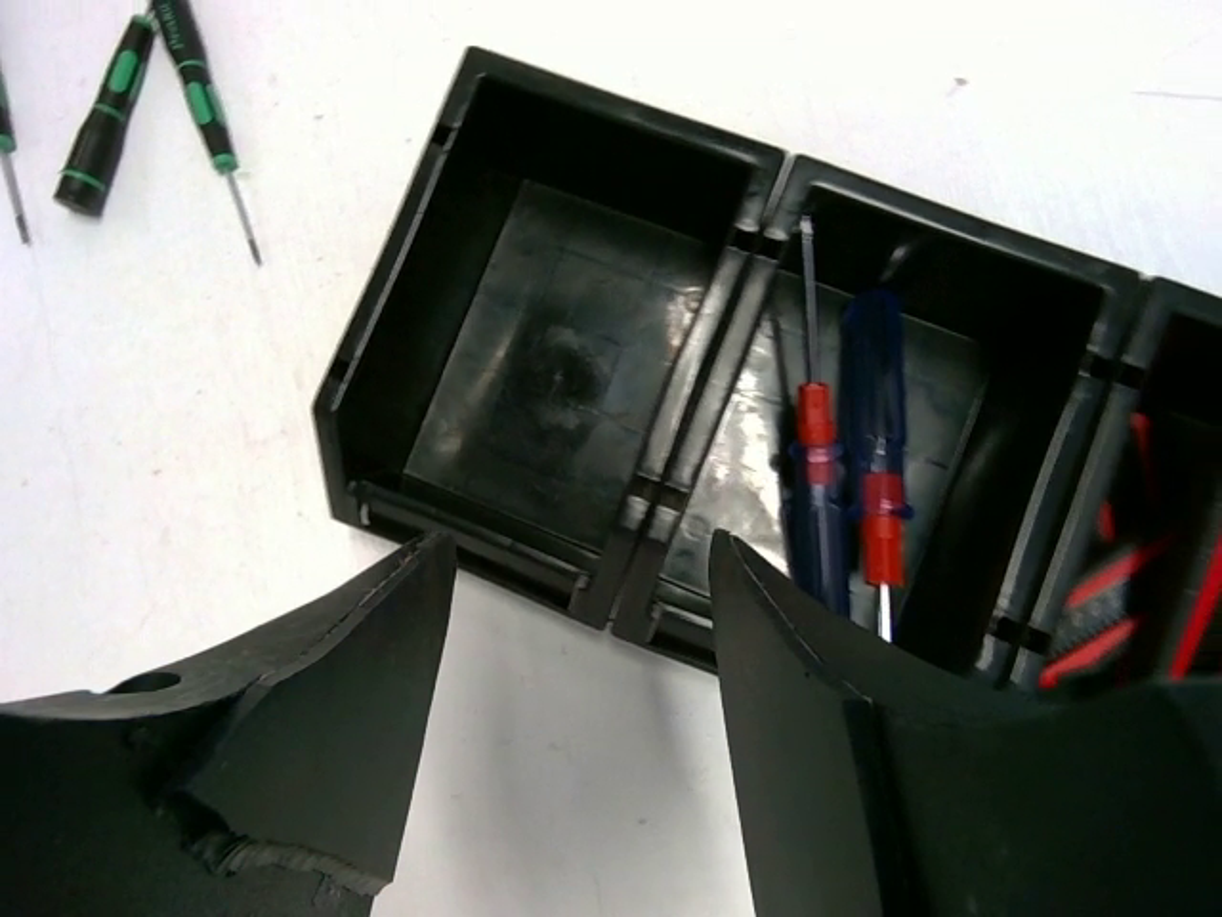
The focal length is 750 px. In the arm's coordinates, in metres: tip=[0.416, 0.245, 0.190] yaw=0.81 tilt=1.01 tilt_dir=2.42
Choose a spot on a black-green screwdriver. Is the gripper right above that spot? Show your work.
Black-green screwdriver: pixel (197, 62)
Where the gripper would land: (610, 557)
Offset right in the picture: about -0.200 m
Offset up in the picture: about 0.227 m
Picture right, in the arm's axes = (cos(yaw), sin(yaw)) = (cos(0.81), sin(0.81)) = (0.689, 0.724)
Picture up, in the arm's axes = (-sin(yaw), cos(yaw)) = (-0.724, 0.689)
Move = offset right * picture right + offset up * picture up = -0.200 * (0.689, 0.724) + 0.227 * (-0.724, 0.689) = (-0.302, 0.012) m
Goal = tip + move = (0.416, 0.245) + (-0.302, 0.012) = (0.114, 0.257) m
Distance to move = sqrt((-0.302)^2 + 0.012^2) = 0.302 m
Lined up (within 0.02 m)? 0.302 >= 0.02, so no
